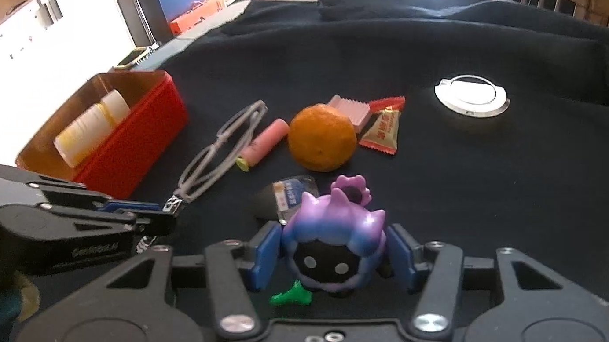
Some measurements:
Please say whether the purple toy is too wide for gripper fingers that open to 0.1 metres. no
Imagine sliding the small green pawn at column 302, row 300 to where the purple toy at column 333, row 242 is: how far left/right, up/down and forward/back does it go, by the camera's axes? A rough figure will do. 0.02 metres to the right, 0.06 metres up, 0.06 metres back
